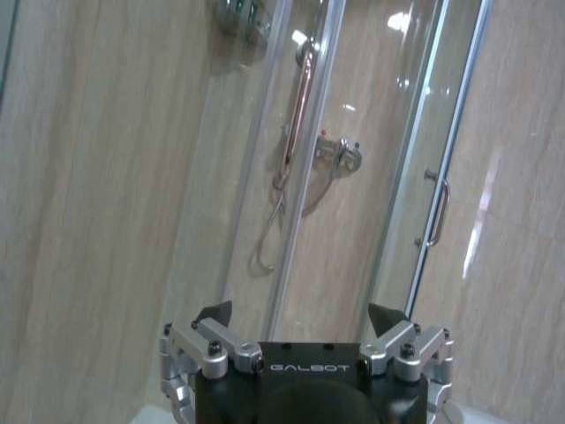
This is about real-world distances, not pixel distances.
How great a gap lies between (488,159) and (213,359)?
81.3 centimetres

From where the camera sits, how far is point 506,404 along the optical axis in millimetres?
758

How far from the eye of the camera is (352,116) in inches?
27.03

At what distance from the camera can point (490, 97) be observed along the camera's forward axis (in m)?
0.71

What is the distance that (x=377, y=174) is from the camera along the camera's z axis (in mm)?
695

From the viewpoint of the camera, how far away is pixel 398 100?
0.69 meters

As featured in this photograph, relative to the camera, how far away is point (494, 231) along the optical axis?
730mm

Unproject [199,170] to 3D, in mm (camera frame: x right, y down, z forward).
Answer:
(-202, -77, 673)

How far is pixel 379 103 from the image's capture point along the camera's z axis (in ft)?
2.25

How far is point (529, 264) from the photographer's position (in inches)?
29.07

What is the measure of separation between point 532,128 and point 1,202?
100.6 centimetres

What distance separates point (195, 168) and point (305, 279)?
13.12 inches

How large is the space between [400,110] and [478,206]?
281mm

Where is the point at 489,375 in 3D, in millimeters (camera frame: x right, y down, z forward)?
(541, 323, 755)

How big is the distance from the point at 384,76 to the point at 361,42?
0.267ft

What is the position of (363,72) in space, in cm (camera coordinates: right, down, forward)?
(18.5, -25.2, 68.4)

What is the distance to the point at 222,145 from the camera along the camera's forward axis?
0.67 m

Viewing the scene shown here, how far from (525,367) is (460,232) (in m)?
0.33
